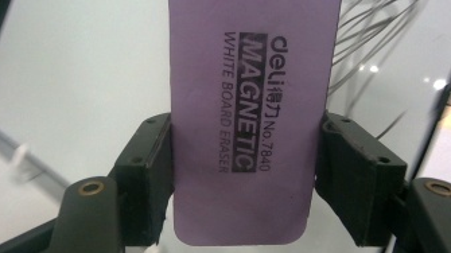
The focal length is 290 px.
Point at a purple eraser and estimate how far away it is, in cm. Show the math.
Location: (256, 4)
Opposite edges: (172, 100), (325, 100)
Size in pixels = 325 - 172 = 153 px
Physical size: about 4.6 cm
Distance from the camera = focal length * physical size / size in pixels = 290 * 4.6 / 153 = 8.7 cm
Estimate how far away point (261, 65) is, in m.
0.085
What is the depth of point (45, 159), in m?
0.251
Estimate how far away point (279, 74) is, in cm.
8.6
